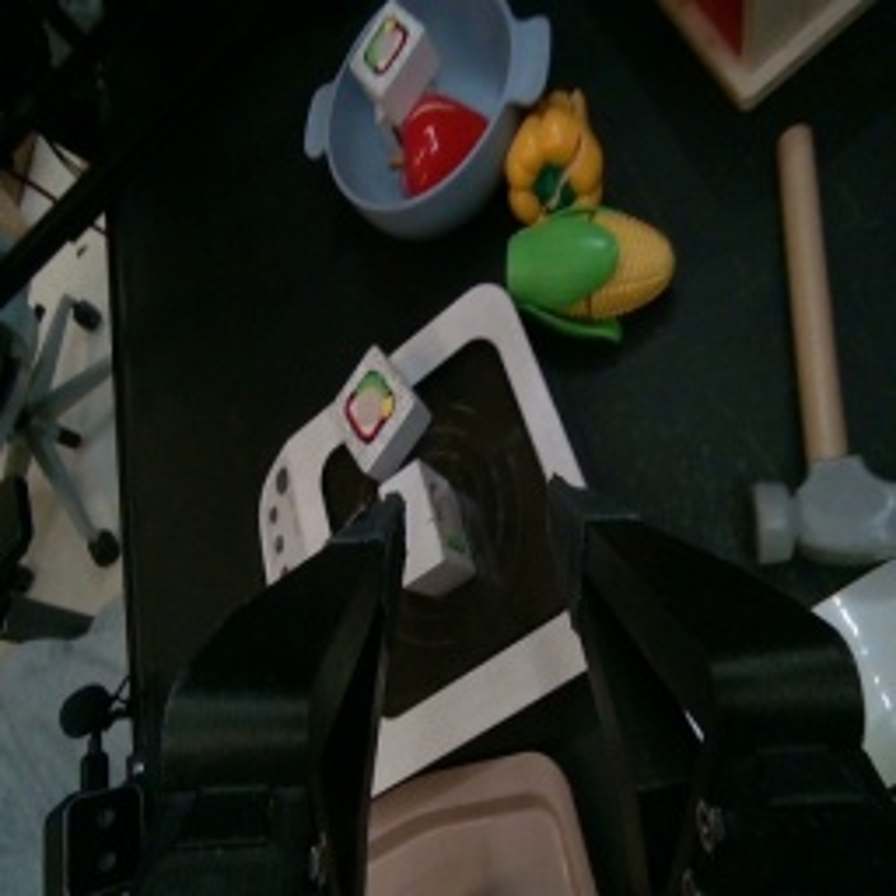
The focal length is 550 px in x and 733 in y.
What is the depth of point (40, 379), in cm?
163.9
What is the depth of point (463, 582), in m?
0.26
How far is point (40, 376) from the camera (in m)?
1.64
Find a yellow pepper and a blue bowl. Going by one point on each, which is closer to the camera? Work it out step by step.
Yellow pepper: at (554, 159), depth: about 27.4 cm
Blue bowl: at (491, 61), depth: about 31.6 cm
Comparison: 27.4 < 31.6
Closer to the camera: yellow pepper
